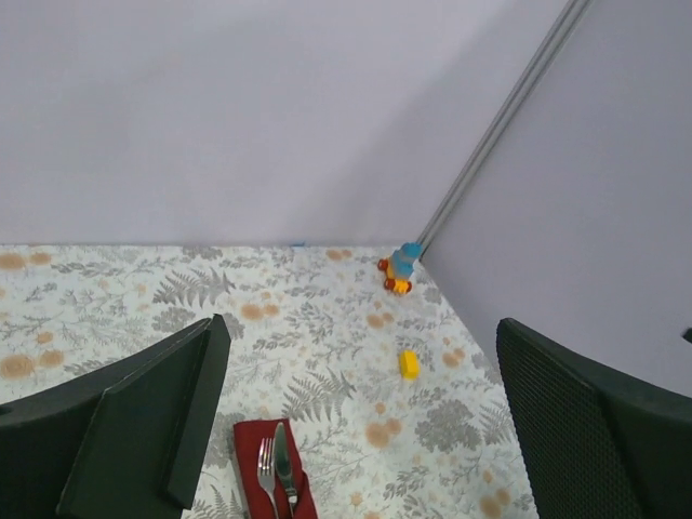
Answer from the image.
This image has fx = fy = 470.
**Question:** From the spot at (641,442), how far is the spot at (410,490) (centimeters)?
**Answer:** Approx. 73.6 cm

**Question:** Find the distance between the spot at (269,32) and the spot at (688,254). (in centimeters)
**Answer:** Approx. 78.1 cm

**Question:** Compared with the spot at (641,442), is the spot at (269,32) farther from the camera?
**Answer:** Yes

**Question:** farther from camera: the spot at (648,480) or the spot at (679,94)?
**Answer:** The spot at (679,94)

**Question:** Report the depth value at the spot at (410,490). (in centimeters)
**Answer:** Approx. 72.0 cm

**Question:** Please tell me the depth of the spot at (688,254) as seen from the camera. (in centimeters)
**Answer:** Approx. 76.8 cm

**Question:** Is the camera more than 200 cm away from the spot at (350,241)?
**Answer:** No

